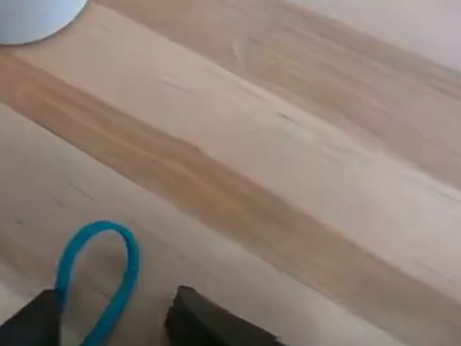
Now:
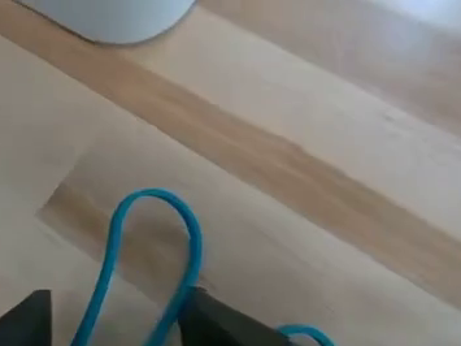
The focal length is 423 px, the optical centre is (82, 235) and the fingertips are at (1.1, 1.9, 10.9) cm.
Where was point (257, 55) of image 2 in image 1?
[156, 53]
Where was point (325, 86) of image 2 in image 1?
[224, 84]
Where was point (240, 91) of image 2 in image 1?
[139, 92]
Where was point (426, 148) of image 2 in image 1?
[325, 149]
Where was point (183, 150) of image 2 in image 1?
[81, 156]
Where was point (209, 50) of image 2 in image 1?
[107, 48]
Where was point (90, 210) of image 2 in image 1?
out of view
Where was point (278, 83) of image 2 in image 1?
[177, 83]
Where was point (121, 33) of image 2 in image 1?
[16, 33]
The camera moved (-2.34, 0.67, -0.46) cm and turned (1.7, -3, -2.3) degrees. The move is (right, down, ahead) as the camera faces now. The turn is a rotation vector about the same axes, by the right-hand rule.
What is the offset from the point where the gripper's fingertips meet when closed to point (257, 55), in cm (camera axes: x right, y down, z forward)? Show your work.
Same point in image 1: (156, 53)
Lens distortion: small
With the camera's turn undone = (156, 53) rotated by (-1.7, 3, 2.3) degrees = (185, 69)
Shift in x = 185 - 257 = -72 px
Pixels from centre = 185 - 82 = 103 px
Depth = (focal length · move right - pixels from centre · move ahead) / shift = (423 · (-2.34) - 103 · (-0.46)) / (-72) = (-989.82 - (-47.38)) / (-72) = -942.44 / (-72) = 13.1 cm
Right of the camera = (x - centre x) · depth / focal length = (257 - 82) · 13.1 / 423 = 5.4 cm
Down from the camera = (y - centre y) · depth / focal length = (55 - 235) · 13.1 / 423 = -5.6 cm
From the fingertips = (right, down, depth) - fingertips = (5.4, -5.6, 13.1) - (1.1, 1.9, 10.9) = (4.3, -7.5, 2.2) cm
Would the fingertips close on that exact spot? no
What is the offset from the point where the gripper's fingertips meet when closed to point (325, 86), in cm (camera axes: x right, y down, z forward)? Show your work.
Same point in image 1: (224, 84)
Lens distortion: small
With the camera's turn undone = (224, 84) rotated by (-1.7, 3, 2.3) degrees = (253, 102)
Shift in x = 253 - 325 = -72 px
Pixels from centre = 253 - 82 = 171 px
Depth = (focal length · move right - pixels from centre · move ahead) / shift = (423 · (-2.34) - 171 · (-0.46)) / (-72) = (-989.82 - (-78.66)) / (-72) = -911.16 / (-72) = 12.7 cm
Right of the camera = (x - centre x) · depth / focal length = (325 - 82) · 12.7 / 423 = 7.3 cm
Down from the camera = (y - centre y) · depth / focal length = (86 - 235) · 12.7 / 423 = -4.5 cm
From the fingertips = (right, down, depth) - fingertips = (7.3, -4.5, 12.7) - (1.1, 1.9, 10.9) = (6.2, -6.4, 1.8) cm
Would the fingertips close on that exact spot? no
